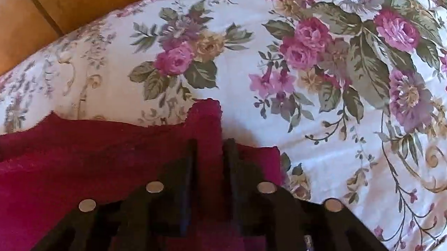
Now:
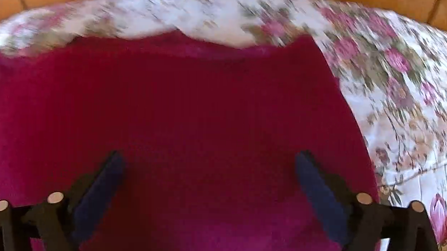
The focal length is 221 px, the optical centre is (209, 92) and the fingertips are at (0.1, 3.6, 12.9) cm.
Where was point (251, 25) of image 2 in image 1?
[145, 63]
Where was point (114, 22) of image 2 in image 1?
[21, 103]
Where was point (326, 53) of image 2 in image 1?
[267, 74]
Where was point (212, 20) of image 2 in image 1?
[98, 73]
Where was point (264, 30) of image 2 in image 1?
[161, 64]
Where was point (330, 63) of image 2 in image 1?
[274, 95]
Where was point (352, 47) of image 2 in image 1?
[318, 35]
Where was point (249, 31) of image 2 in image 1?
[141, 79]
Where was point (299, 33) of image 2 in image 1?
[218, 46]
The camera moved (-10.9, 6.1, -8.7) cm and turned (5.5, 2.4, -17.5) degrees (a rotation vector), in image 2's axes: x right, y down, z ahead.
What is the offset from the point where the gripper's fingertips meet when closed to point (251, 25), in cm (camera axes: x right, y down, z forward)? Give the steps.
Same point in image 1: (145, 63)
Lens distortion: small
Corrected for the turn = (145, 63) rotated by (-5.5, -2.4, 17.5) degrees = (144, 65)
Shift in x = 144 - 251 = -107 px
Pixels from centre = 144 - 209 = -65 px
Depth = (focal length × move right - pixels from centre × move ahead) / shift = (221 × (-10.9) - (-65) × (-8.7)) / (-107) = (-2408.9 - 565.5) / (-107) = -2974.4 / (-107) = 27.8 cm
Right of the camera ≈ 5.6 cm
Down from the camera ≈ -8.8 cm
Offset = (right, down, depth) - fingertips = (5.6, -8.8, 27.8) - (0.1, 3.6, 12.9) = (5.5, -12.4, 14.9) cm
Is that point where the fingertips would close? no
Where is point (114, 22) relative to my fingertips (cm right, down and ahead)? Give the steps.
Same point in image 1: (21, 103)
Lens distortion: too large to triangulate
Depth ≈ 28.4 cm
Right of the camera ≈ -13.6 cm
Down from the camera ≈ -10.1 cm
Offset = (right, down, depth) - fingertips = (-13.6, -10.1, 28.4) - (0.1, 3.6, 12.9) = (-13.7, -13.7, 15.5) cm
Is that point where the fingertips would close? no
